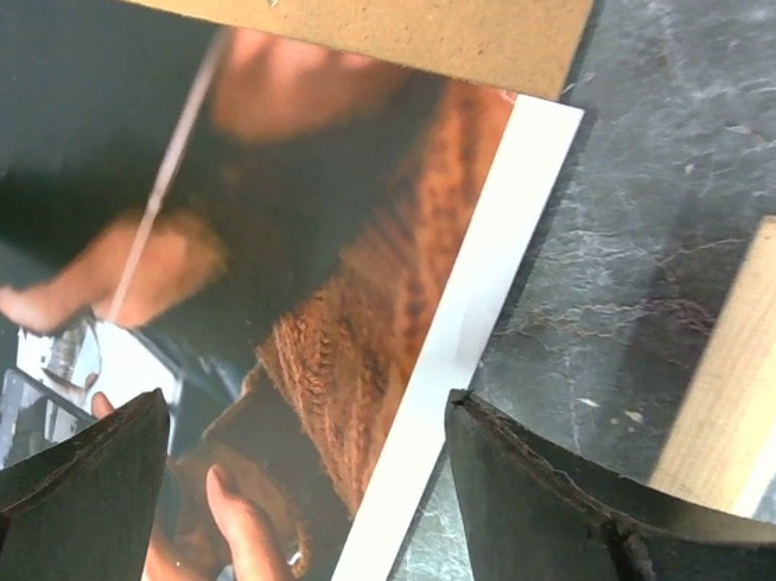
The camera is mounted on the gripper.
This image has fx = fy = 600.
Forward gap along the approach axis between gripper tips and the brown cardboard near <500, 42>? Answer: For the fingertips to be even with the brown cardboard near <500, 42>, the arm must advance 0.075 m.
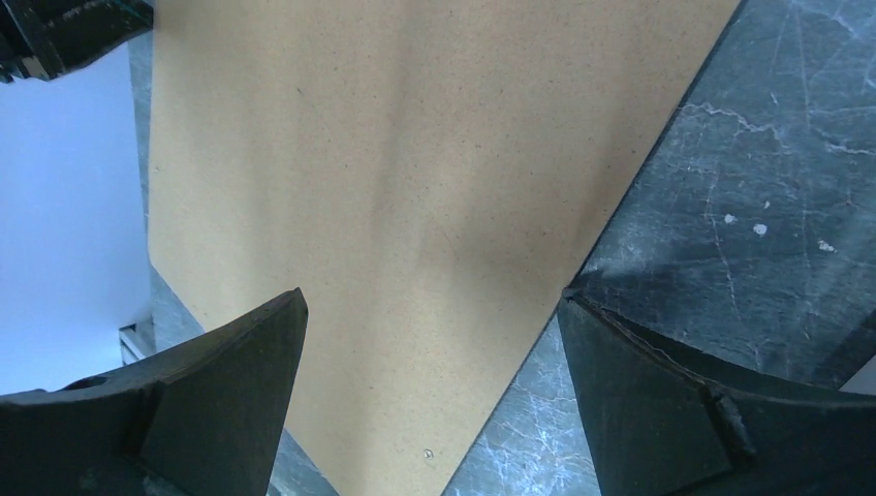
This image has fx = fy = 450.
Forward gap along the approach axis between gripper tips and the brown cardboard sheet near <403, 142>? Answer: For the fingertips to be even with the brown cardboard sheet near <403, 142>, the arm must advance 0.068 m.
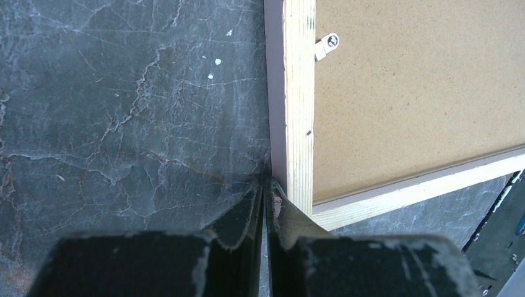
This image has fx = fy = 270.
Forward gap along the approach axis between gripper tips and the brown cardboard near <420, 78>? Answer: For the fingertips to be even with the brown cardboard near <420, 78>, the arm must advance 0.057 m.
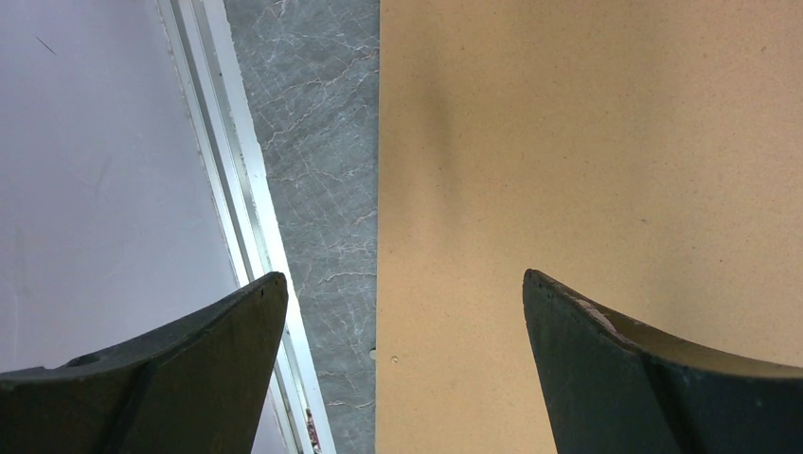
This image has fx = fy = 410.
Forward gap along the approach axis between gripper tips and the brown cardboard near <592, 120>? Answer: For the fingertips to be even with the brown cardboard near <592, 120>, the arm must advance 0.101 m.
